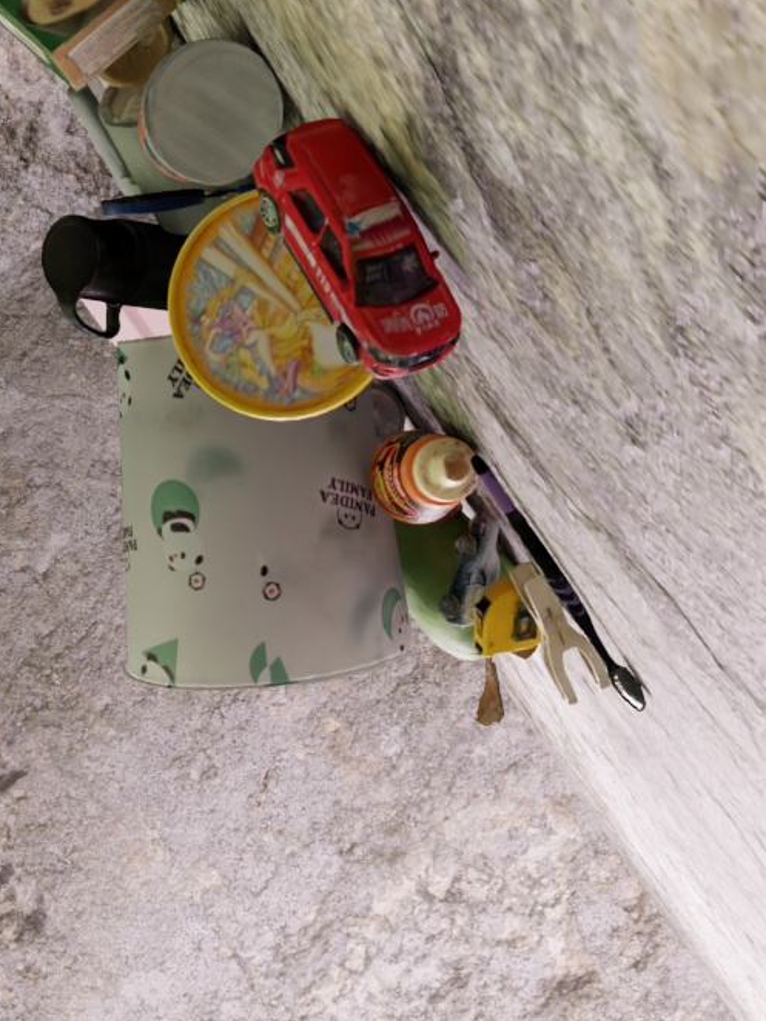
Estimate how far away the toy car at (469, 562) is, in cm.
103.2
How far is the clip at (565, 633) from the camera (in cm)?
97.5
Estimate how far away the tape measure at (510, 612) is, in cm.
101.7
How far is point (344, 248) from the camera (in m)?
0.576
